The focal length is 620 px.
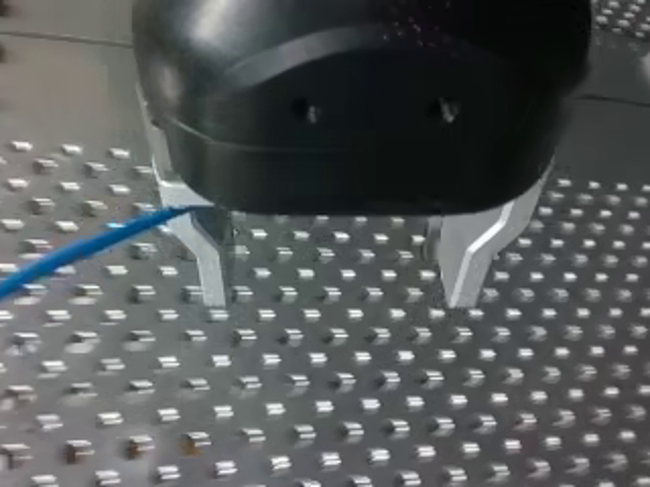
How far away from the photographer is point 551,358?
289 mm

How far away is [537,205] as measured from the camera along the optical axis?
33.9cm

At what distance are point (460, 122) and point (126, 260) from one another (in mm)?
193

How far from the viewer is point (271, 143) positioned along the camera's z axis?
0.08m

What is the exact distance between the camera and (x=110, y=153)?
272 mm

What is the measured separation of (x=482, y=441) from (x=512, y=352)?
4.7 cm

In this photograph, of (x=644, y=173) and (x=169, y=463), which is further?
(x=644, y=173)

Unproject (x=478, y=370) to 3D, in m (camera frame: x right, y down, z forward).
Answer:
(0.067, 0.056, 0.273)

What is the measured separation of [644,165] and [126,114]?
0.990 ft

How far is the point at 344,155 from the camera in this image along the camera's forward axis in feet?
0.28

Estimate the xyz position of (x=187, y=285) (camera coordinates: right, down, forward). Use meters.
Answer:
(-0.056, 0.017, 0.250)

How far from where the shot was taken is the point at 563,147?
1.215ft

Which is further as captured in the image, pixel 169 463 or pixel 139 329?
pixel 139 329

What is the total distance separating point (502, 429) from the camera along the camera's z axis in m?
0.26

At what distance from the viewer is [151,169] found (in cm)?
27.4

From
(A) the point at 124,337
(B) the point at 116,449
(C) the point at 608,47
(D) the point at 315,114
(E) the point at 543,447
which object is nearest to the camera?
(D) the point at 315,114

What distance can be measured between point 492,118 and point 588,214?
0.29 metres
